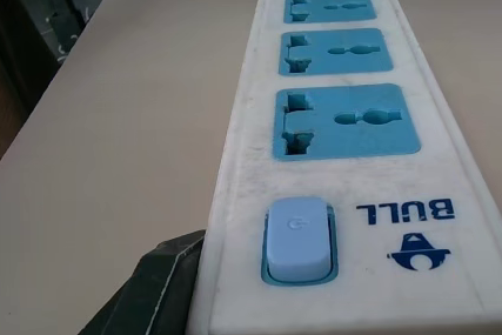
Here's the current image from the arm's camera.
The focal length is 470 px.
### To get the power strip to the horizontal middle of the wrist-camera image, which way does it need to be moved sideways?
Left.

### Work out the camera-relative left/right, up/down and forward/back move that takes the blue switch @ [299, 236] to the spot where the power strip @ [363, 279] is.
Right: 1.0 cm, down: 0.6 cm, back: 0.4 cm.

